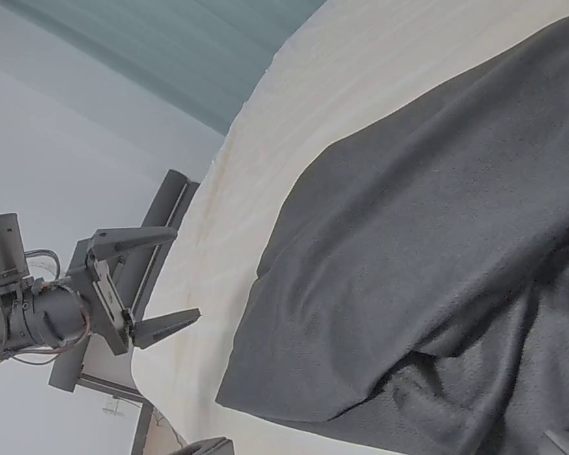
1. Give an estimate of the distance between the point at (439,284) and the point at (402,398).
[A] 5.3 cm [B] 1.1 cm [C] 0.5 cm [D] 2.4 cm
A
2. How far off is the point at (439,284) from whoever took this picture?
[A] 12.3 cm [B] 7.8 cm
A
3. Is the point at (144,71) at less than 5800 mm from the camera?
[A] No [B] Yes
B
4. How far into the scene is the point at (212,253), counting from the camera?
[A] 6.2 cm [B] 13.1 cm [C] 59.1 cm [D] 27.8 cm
C
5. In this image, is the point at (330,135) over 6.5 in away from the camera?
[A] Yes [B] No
A
